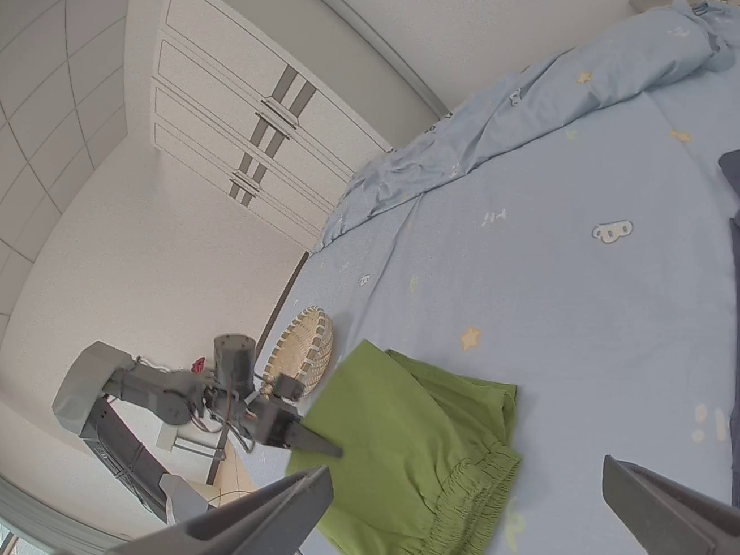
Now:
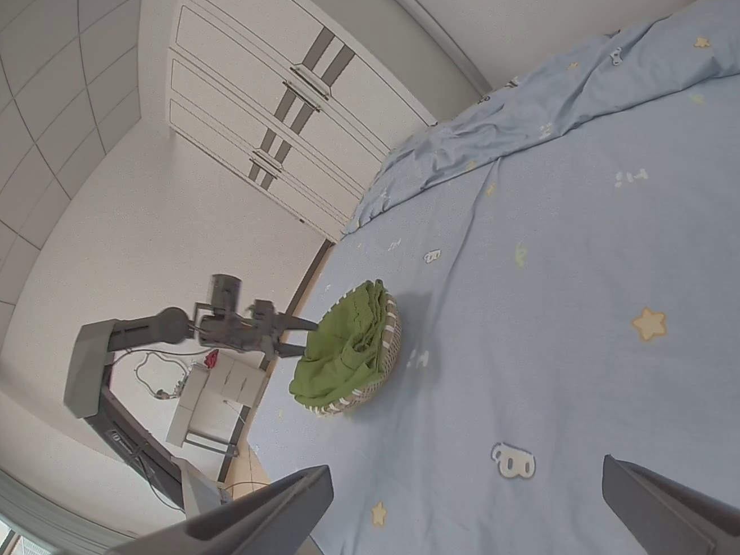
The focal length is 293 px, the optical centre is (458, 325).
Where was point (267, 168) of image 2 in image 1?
[246, 188]
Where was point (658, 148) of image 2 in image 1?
[522, 188]
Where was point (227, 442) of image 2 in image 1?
[214, 446]
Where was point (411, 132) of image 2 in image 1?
[370, 158]
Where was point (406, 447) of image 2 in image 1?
hidden
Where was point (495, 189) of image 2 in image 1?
[413, 223]
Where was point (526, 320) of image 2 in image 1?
[404, 334]
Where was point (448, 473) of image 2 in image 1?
hidden
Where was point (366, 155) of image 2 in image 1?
[333, 177]
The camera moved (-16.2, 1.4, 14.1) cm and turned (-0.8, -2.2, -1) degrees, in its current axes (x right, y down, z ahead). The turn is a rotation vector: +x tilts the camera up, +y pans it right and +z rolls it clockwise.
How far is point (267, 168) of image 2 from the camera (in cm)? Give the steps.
Same point in image 1: (246, 188)
Lens distortion: too large to triangulate
Depth: about 169.4 cm
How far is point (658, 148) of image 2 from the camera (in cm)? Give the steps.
Same point in image 1: (522, 188)
Lens distortion: too large to triangulate
Depth: about 34.9 cm
